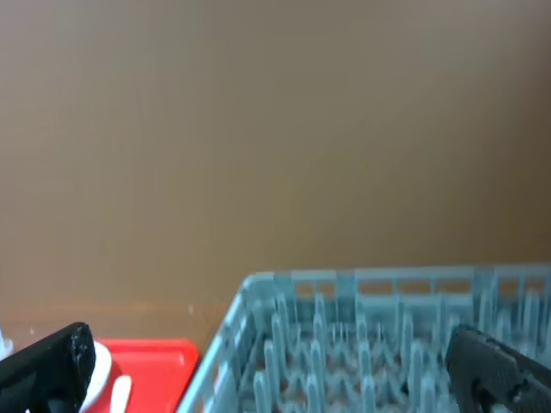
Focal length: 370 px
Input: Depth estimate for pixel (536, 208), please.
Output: 59.9 cm
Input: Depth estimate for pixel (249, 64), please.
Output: 59.4 cm
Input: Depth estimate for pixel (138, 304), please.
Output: 73.2 cm
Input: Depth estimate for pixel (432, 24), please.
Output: 54.6 cm
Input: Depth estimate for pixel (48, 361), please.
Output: 7.5 cm
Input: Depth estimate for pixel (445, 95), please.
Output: 57.2 cm
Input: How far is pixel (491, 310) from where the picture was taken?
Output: 51.0 cm
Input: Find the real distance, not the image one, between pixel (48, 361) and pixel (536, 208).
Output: 70.2 cm
